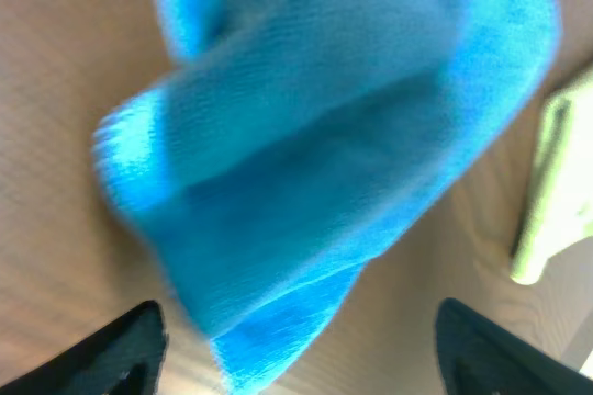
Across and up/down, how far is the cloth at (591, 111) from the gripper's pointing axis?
217 millimeters right / 20 millimeters up.
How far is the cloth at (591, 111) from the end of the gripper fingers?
290 millimeters.
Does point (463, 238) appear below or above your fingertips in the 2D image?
Above.
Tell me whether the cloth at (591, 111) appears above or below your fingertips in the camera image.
Above.
